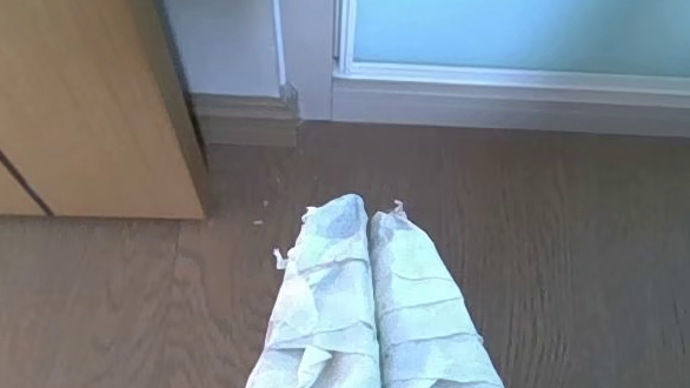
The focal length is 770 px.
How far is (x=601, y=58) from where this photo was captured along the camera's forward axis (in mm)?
731

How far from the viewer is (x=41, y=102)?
1.754 feet

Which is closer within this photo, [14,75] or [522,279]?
[14,75]

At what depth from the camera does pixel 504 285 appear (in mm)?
746

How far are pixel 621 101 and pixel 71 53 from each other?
0.529 meters

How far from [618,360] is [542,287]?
0.096 metres

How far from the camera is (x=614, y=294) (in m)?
0.749

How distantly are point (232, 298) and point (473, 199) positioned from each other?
0.854 feet

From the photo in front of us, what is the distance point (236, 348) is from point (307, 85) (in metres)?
0.259

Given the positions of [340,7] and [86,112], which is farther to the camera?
[340,7]

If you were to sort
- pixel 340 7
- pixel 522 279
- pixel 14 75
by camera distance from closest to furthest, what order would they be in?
1. pixel 14 75
2. pixel 340 7
3. pixel 522 279

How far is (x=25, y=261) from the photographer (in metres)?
0.720

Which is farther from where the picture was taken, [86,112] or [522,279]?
[522,279]

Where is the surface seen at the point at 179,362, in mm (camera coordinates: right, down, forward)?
(-153, 156, 689)

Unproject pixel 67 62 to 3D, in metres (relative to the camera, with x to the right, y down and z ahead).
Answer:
(-0.178, -0.084, 0.489)

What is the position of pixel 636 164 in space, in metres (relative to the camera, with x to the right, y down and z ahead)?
(0.295, -0.029, 0.811)

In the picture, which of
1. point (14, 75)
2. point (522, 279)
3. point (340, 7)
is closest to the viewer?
point (14, 75)

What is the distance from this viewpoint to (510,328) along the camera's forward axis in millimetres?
727

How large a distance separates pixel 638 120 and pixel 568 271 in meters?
0.173

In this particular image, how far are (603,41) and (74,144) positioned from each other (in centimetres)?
46.1

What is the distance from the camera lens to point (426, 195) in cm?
78.1

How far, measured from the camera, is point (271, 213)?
0.761 meters

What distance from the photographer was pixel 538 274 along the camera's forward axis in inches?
29.64
